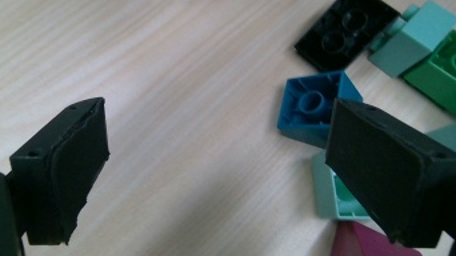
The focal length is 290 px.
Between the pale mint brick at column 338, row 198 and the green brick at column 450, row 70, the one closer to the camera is the pale mint brick.
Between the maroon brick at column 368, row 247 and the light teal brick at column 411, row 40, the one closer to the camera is the maroon brick.
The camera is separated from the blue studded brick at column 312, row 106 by 15.5 centimeters.
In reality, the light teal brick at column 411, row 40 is 2.5 centimeters wide.
